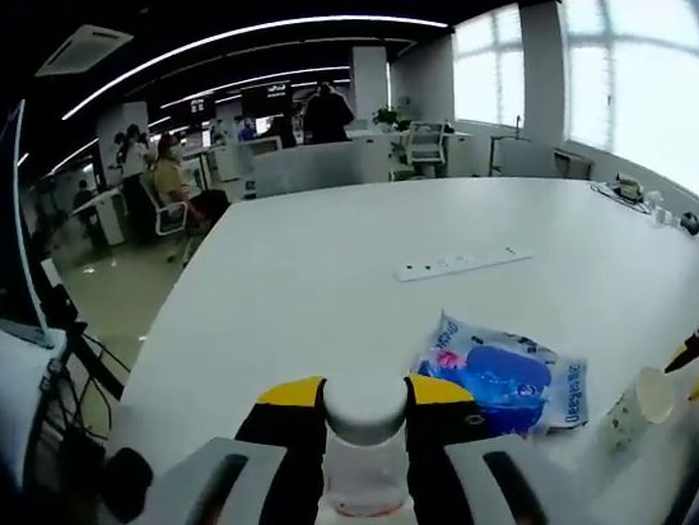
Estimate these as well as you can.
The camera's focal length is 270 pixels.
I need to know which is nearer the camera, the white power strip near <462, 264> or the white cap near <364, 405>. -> the white cap
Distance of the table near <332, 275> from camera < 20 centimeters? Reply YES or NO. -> NO
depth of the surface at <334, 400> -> about 9.2 centimeters
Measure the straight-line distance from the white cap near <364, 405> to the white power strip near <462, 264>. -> about 43.4 centimeters
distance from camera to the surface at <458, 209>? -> about 69.7 centimeters
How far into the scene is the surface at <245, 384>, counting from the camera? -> about 28.8 centimeters
